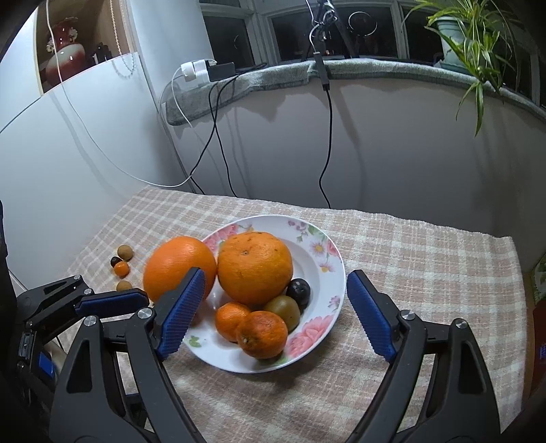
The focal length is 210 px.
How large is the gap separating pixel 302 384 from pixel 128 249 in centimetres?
33.3

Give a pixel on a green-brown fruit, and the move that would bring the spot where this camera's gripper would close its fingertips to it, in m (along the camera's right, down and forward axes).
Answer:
(284,311), offset (0.007, 0.043, 0.031)

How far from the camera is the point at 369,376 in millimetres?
123

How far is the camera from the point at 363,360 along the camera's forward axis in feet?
0.447

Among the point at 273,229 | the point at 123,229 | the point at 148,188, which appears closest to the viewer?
the point at 273,229

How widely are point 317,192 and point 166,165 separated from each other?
46.2 cm

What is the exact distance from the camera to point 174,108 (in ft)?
1.518

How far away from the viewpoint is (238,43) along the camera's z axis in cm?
80.5

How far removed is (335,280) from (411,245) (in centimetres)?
11.8

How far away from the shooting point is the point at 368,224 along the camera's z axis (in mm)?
254

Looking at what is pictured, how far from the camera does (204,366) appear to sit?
0.157 metres

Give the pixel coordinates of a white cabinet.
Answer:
[68, 136]

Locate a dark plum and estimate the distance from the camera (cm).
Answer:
(299,289), 18.0 cm

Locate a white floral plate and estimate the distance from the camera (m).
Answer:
(324, 273), 0.191 m

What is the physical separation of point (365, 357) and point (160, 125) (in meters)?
0.694

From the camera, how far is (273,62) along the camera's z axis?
92.8 cm

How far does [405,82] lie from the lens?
9.15 inches

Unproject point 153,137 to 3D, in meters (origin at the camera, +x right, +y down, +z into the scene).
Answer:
(-0.358, -0.229, 0.514)

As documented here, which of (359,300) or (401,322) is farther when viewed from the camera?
(359,300)

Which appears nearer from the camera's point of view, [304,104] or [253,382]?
[253,382]

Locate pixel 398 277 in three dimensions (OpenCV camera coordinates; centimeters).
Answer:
(13.1, 6.6, 18.9)
